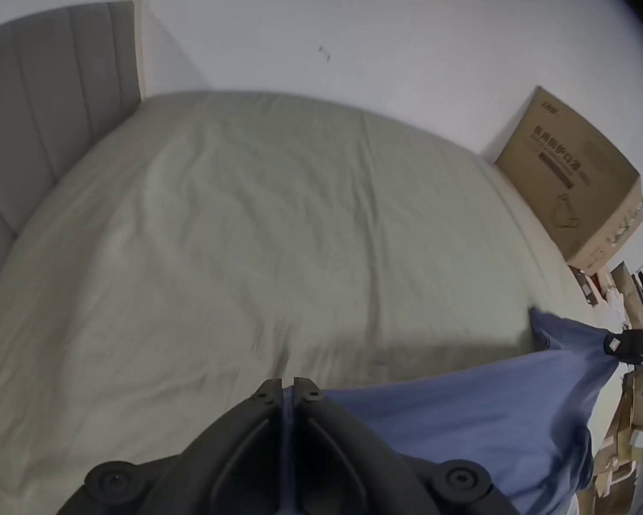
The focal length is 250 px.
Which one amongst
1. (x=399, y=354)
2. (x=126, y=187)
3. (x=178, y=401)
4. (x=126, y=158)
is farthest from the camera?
(x=126, y=158)

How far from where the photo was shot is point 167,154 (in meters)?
0.350

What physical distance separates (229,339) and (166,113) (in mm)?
605

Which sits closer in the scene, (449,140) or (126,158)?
(126,158)

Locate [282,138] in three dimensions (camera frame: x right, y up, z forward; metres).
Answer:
(-0.071, 0.241, 0.459)

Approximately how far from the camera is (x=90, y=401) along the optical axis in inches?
4.73

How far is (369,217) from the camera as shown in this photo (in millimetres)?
361

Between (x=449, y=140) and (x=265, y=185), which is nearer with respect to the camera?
(x=265, y=185)

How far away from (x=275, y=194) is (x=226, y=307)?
182 millimetres

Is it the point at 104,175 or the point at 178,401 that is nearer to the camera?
the point at 178,401

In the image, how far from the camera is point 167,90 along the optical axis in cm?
59.8

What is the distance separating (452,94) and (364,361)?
1.021m

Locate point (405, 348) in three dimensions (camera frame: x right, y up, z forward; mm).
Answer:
(93, -95, 246)

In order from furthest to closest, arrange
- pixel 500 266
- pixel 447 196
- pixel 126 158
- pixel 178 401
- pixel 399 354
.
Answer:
pixel 447 196 > pixel 500 266 > pixel 126 158 > pixel 399 354 > pixel 178 401

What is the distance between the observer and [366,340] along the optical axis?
0.239m

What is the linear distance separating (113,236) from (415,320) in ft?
1.239

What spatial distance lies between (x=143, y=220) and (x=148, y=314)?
0.133 meters

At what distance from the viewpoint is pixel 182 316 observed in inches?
7.85

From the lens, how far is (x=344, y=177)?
41.5 cm

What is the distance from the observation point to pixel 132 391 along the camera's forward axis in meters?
0.143

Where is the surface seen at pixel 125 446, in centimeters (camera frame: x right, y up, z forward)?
(-15.3, -15.2, 11.2)

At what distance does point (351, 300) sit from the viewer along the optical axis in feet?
0.860

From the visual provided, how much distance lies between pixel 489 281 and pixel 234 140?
521 mm
